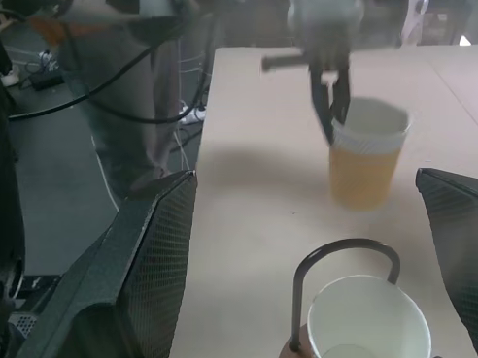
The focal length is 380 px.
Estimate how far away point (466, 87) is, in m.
0.617
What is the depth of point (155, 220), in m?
0.073
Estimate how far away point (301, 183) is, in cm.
44.1
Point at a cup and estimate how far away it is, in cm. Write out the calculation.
Pixel: (365, 150)
Endpoints: (332, 143), (395, 164)
Apparent size = √((395 − 332)² + (164 − 143)²) = 66 px
Real size ≈ 5.9 cm
Depth = focal length × real size / apparent size = 380 × 5.9 / 66 = 34.0 cm
